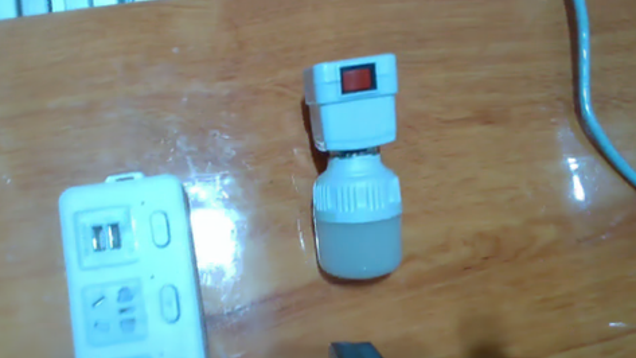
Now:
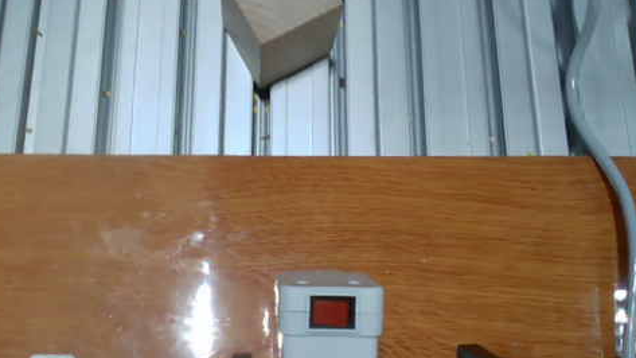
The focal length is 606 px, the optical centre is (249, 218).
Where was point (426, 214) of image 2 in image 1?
[412, 16]
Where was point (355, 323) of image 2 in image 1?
[377, 84]
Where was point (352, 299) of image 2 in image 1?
[373, 65]
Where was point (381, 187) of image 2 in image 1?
out of view
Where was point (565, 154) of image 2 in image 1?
out of view
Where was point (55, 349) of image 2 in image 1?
[124, 170]
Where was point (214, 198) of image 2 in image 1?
[231, 28]
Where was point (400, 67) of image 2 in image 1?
out of view
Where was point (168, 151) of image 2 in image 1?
out of view
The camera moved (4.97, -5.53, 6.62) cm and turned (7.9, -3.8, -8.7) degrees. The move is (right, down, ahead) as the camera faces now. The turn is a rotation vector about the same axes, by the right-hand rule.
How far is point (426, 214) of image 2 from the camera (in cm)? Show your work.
In image 1: (412, 16)
Lens distortion: small
Corrected for the turn = (412, 16) rotated by (-7.9, 3.8, 8.7) degrees = (472, 131)
Disparity in y = 131 - 214 = -83 px
Pixels from centre = 131 - 218 = -87 px
Depth = (focal length × move down - pixels from centre × move ahead) / disparity = (606 × (-5.53) - (-87) × 6.62) / (-83) = (-3351.18 - (-575.94)) / (-83) = -2775.24 / (-83) = 33.4 cm
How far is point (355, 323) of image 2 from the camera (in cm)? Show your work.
In image 1: (377, 84)
Lens distortion: small
Corrected for the turn = (377, 84) rotated by (-7.9, 3.8, 8.7) degrees = (429, 191)
Disparity in y = 191 - 323 = -132 px
Pixels from centre = 191 - 218 = -27 px
Depth = (focal length × move down - pixels from centre × move ahead) / disparity = (606 × (-5.53) - (-27) × 6.62) / (-132) = (-3351.18 - (-178.74)) / (-132) = -3172.44 / (-132) = 24.0 cm
